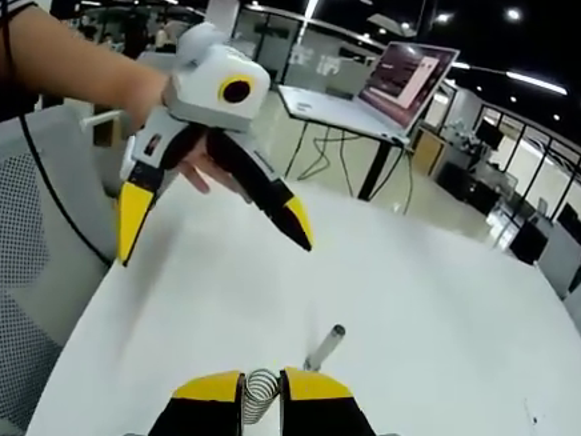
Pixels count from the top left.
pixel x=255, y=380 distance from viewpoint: 4.3 in
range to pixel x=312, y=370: 8.9 in
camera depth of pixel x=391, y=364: 10.1 in
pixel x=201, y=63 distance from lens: 7.2 in
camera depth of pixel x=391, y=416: 8.0 in
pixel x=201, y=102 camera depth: 7.8 in
